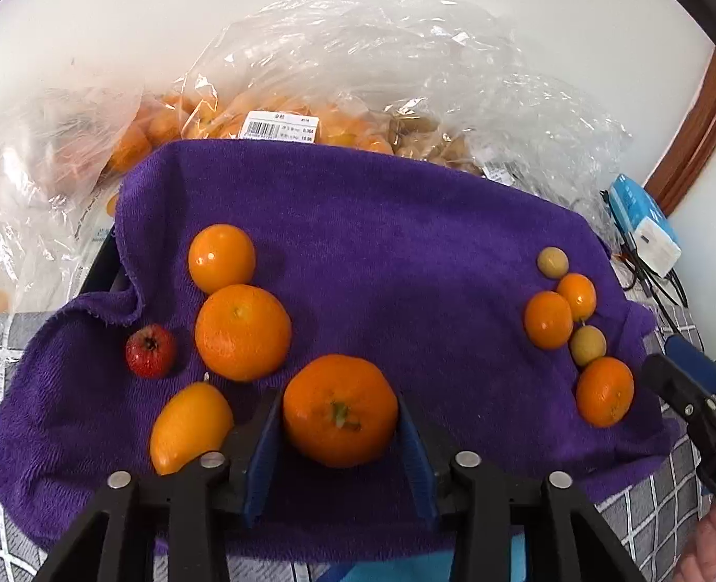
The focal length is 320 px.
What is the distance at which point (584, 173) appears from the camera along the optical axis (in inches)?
11.34

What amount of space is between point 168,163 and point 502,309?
0.726ft

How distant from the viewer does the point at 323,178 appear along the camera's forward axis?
19.2 centimetres

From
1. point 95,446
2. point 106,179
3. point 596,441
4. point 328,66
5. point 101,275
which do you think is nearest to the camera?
point 95,446

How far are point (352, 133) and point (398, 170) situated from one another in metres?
0.054

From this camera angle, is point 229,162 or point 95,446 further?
point 229,162

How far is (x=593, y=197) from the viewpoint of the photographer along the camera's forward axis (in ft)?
0.990

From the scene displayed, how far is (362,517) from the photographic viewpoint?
0.337 feet

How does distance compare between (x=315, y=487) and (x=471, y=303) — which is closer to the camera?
(x=315, y=487)

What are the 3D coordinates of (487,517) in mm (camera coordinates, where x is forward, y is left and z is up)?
(52, -29, -47)

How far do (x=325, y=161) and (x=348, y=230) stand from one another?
0.153 feet

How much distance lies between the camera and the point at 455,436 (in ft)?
0.430

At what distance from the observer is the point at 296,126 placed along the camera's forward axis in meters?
0.206

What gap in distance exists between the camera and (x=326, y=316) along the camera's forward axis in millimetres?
153

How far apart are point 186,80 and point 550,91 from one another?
32.7 cm

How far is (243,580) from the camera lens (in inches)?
3.16

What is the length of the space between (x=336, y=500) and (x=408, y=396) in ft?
0.167

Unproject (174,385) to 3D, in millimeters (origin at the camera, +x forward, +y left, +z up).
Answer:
(116, 78, -39)

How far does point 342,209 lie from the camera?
0.198 meters

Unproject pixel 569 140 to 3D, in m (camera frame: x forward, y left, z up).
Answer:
(0.263, -0.228, 0.165)

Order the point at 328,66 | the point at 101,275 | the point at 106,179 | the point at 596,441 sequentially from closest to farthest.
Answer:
the point at 101,275 < the point at 596,441 < the point at 106,179 < the point at 328,66

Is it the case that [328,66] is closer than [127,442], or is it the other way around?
[127,442]

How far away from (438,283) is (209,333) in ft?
0.413
